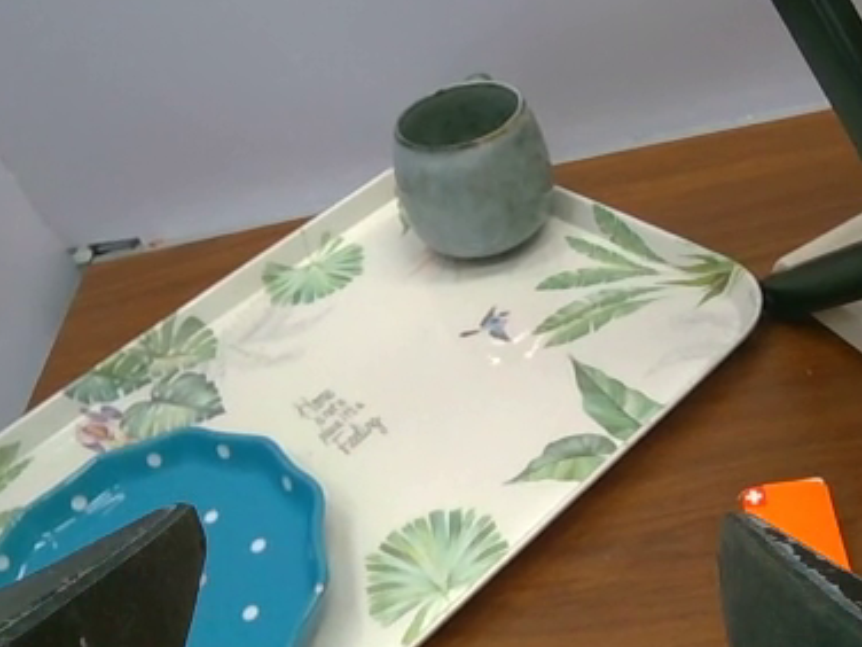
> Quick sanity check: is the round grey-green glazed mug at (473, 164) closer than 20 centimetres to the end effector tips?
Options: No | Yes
No
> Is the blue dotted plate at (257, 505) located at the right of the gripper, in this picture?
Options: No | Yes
No
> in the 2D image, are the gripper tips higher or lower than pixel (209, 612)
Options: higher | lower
higher
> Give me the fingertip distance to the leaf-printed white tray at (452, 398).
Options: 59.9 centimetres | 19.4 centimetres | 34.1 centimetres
34.1 centimetres
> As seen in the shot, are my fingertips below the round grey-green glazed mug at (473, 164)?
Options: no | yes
yes
